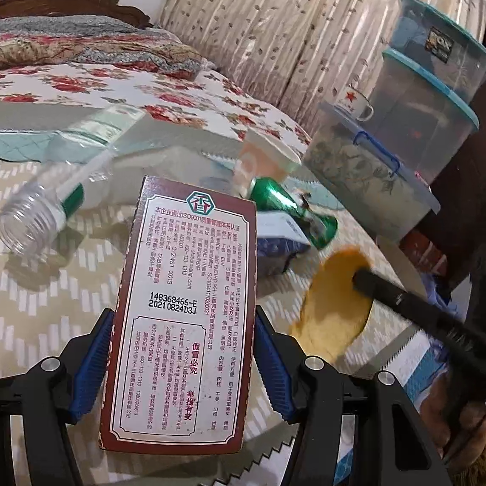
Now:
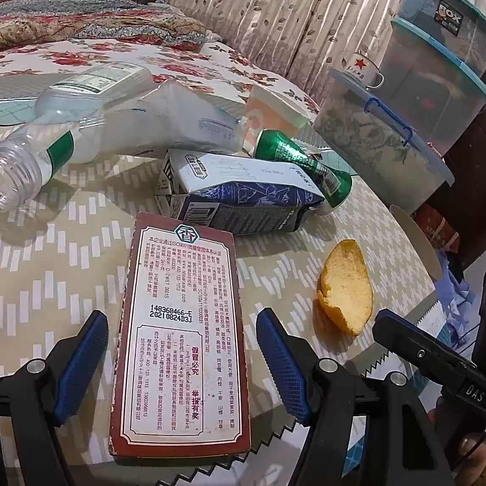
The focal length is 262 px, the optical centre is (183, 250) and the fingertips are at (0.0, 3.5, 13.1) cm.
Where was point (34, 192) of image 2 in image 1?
[49, 241]
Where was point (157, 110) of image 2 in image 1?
[163, 170]
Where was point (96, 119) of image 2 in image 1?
[105, 173]
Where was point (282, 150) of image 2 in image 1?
[273, 198]
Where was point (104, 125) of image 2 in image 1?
[112, 178]
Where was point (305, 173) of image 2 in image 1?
[294, 221]
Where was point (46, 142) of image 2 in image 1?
[58, 192]
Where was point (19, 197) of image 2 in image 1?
[36, 245]
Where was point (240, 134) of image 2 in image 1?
[236, 182]
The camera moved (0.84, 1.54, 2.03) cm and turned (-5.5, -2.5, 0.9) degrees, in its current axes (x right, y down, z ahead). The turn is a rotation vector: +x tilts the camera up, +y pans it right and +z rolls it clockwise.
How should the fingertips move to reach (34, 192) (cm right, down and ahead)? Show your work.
In image 1: (49, 241)
Lens distortion: too large to triangulate
Depth ≈ 13.0 cm
Right of the camera ≈ -8.6 cm
Down from the camera ≈ -3.3 cm
From the fingertips = (right, down, depth) - fingertips = (-8.6, -3.3, 13.0) - (0.0, 3.5, 13.1) = (-8.6, -6.8, -0.1) cm
Is that point where the fingertips would close? no
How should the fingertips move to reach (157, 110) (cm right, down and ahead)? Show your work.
In image 1: (163, 170)
Lens distortion: too large to triangulate
Depth ≈ 12.5 cm
Right of the camera ≈ -1.4 cm
Down from the camera ≈ -7.5 cm
From the fingertips = (right, down, depth) - fingertips = (-1.4, -7.5, 12.5) - (0.0, 3.5, 13.1) = (-1.4, -11.0, -0.6) cm
Is that point where the fingertips would close? no
